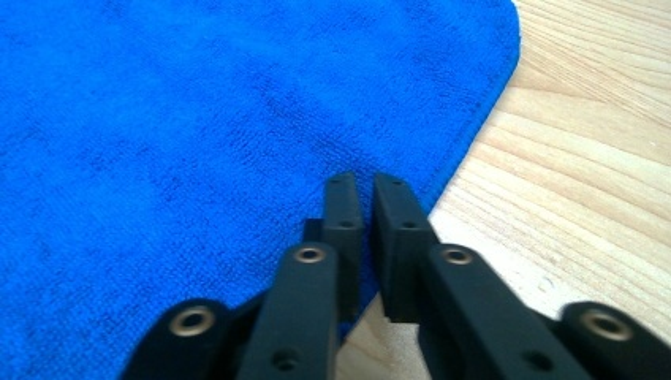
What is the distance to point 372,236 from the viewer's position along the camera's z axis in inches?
3.74

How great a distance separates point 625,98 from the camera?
143 millimetres

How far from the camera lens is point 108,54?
0.152 metres

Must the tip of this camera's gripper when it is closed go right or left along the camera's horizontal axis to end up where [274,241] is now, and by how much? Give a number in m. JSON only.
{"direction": "left", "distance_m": 0.026}

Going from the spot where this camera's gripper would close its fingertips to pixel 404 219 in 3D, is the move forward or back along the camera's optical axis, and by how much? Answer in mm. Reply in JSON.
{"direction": "back", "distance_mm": 34}

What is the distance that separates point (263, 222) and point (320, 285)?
0.044 m

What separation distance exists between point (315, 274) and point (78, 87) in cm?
13.8

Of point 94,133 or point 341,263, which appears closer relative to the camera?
point 341,263

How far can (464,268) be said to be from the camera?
65 mm

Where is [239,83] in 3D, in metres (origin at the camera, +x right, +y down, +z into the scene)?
(-0.038, -0.042, 0.136)

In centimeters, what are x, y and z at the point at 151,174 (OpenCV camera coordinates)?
(-6.0, -0.5, 11.2)

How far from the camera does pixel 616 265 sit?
11.2 cm

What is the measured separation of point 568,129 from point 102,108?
0.184 metres

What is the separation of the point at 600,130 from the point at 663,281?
2.32 inches

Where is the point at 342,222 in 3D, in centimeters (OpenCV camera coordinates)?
(0.2, 0.8, 8.0)

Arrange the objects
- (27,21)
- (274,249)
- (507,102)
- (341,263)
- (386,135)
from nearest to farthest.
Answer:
(341,263) → (274,249) → (386,135) → (507,102) → (27,21)

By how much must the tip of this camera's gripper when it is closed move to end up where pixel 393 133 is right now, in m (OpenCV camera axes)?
(0.012, -0.026, 0.008)

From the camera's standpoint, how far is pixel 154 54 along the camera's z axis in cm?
15.0

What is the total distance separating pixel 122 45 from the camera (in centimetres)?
15.6

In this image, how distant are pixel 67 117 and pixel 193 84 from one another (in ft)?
0.157

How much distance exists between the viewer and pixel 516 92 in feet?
0.482

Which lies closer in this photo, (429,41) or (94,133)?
(94,133)

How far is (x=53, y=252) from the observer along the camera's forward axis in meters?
0.097

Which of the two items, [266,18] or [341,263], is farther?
[266,18]

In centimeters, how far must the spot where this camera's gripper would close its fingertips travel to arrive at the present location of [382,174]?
1.6

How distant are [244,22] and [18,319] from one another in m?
0.140

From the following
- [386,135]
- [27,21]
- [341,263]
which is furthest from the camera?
[27,21]
